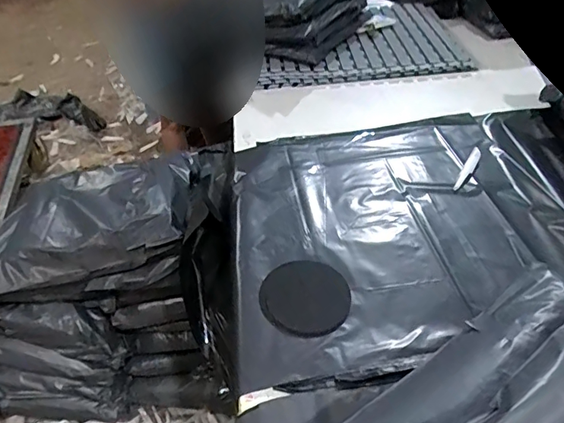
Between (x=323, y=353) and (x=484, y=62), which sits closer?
(x=323, y=353)

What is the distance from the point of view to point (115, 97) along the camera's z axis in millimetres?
2740

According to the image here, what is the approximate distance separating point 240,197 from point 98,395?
70.3 centimetres

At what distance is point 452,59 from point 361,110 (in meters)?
0.306

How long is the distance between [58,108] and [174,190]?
181.1 centimetres

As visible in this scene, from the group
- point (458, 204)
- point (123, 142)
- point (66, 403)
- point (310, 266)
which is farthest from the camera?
point (123, 142)

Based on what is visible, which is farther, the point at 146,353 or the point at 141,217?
the point at 146,353

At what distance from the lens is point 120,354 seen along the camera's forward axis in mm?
1170

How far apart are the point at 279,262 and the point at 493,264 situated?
0.346m

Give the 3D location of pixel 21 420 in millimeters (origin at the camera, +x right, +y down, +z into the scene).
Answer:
(-766, 616, 1362)

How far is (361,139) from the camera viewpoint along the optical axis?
40.17 inches

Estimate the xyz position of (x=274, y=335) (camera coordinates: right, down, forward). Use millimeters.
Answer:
(-11, 183, 683)

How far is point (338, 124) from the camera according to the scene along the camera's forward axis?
1116mm

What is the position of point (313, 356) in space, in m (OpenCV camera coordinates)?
(0.045, 0.204, 0.654)

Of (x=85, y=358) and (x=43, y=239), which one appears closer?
(x=43, y=239)

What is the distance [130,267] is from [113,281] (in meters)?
0.065

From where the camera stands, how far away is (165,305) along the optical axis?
113.1cm

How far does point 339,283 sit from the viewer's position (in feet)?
2.441

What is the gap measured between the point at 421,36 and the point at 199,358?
1.098m

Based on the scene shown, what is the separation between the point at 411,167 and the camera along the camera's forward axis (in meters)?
0.936

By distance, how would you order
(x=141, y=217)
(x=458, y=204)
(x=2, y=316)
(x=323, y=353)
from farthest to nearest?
1. (x=2, y=316)
2. (x=141, y=217)
3. (x=458, y=204)
4. (x=323, y=353)

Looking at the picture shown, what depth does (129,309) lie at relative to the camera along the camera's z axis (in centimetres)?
112.2

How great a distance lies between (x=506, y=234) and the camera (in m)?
0.800
